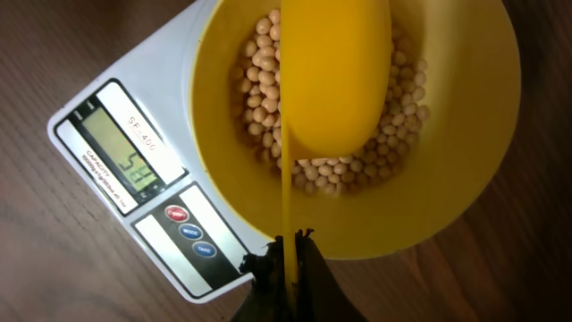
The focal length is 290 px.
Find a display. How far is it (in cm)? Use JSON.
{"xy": [118, 148], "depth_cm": 17.1}
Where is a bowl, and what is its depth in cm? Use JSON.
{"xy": [370, 223], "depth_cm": 13.0}
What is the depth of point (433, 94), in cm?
13.8
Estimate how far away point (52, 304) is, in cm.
21.2
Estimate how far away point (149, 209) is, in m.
0.18
